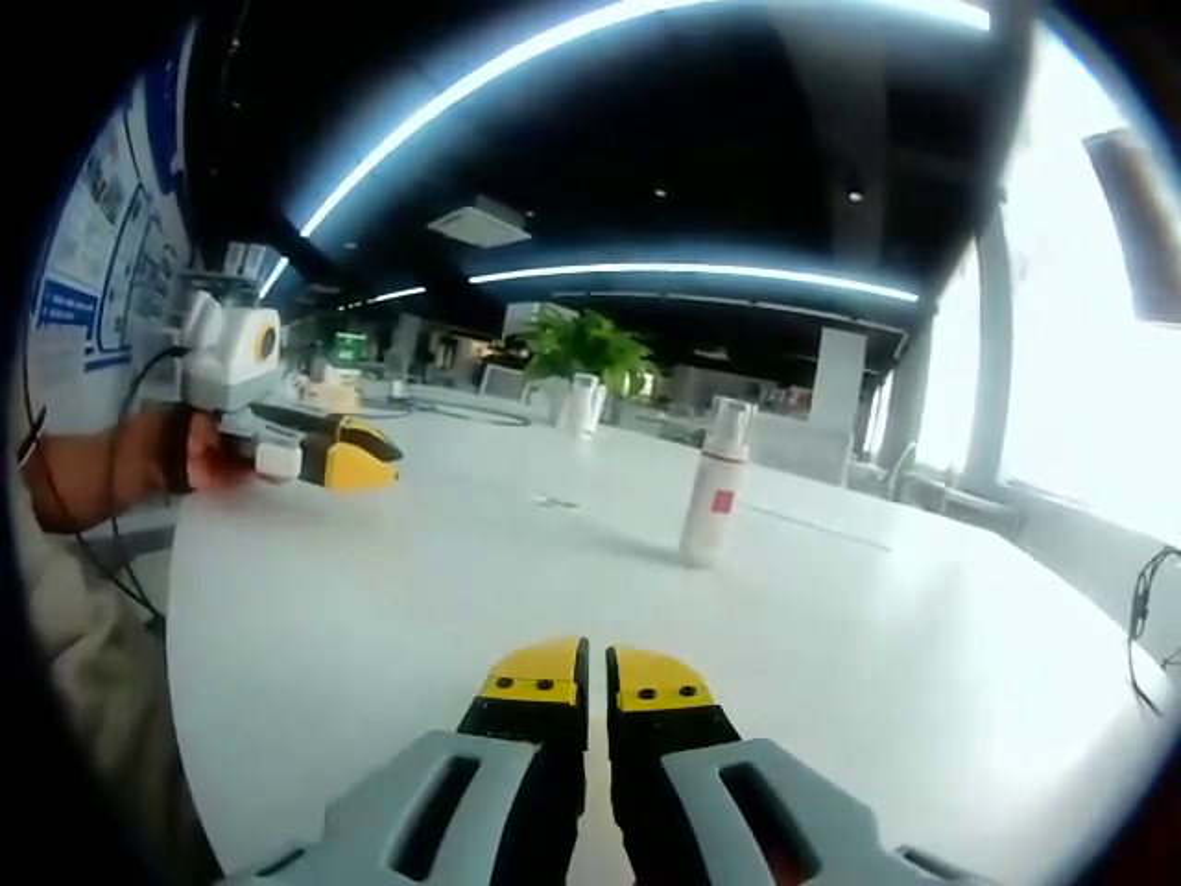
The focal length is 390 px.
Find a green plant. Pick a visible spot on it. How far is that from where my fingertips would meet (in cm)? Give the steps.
Where the fingertips would meet: pixel (637, 615), depth ≈ 12.8 cm
Green plant: pixel (584, 342), depth ≈ 90.9 cm
Forward = object depth - fingertip depth = 90.9 - 12.8 = 78.1 cm
Right of the fingertips ≈ -6.0 cm
Down from the fingertips ≈ -32.4 cm
Distance = sqrt(forward^2 + right^2 + down^2) = sqrt(78.1^2 + (-6.0)^2 + (-32.4)^2) = 84.8 cm
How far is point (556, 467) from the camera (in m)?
0.530
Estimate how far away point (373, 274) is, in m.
4.329
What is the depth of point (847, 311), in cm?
357.5
